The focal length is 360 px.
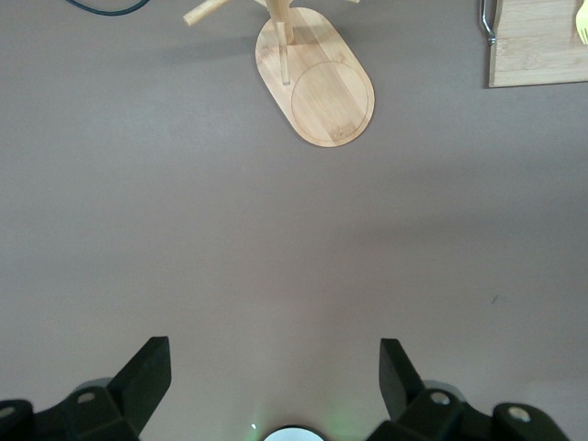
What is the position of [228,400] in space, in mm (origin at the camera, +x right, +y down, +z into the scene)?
(-135, 345, 696)

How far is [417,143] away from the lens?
1.886ft

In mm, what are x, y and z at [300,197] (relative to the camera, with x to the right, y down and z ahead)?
(7, -45, 601)

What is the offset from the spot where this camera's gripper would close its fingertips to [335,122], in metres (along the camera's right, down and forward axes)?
(0.072, -0.223, 0.398)

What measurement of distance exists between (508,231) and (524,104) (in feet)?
0.676

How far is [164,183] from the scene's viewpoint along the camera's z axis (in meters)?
0.602

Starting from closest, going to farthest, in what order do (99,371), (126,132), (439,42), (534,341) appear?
(439,42) → (126,132) → (534,341) → (99,371)

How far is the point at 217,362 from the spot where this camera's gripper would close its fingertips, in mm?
569

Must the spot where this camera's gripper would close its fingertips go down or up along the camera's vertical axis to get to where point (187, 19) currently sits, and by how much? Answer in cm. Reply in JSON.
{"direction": "up", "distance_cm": 23.8}

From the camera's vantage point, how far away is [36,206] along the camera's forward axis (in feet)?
2.025

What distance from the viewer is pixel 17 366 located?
692 millimetres

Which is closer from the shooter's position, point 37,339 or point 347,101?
point 347,101

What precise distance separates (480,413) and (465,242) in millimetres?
555

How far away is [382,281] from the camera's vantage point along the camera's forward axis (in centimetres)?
63.0

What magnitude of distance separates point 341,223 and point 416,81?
25.5 centimetres

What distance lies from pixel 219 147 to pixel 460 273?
0.468m

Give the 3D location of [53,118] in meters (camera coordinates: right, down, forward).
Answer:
(-0.402, -0.176, 0.583)

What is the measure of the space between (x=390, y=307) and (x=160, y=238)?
42.8 centimetres

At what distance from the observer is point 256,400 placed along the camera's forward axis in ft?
2.278

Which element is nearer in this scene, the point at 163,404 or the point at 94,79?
the point at 94,79

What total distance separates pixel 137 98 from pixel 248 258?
32.0cm

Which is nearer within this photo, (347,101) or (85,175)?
(347,101)

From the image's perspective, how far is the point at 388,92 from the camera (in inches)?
21.98

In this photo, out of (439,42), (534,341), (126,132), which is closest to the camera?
(439,42)

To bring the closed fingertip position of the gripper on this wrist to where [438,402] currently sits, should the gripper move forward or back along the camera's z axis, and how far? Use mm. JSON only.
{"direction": "back", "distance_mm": 61}

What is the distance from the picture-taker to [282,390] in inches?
27.05

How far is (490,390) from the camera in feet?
2.208
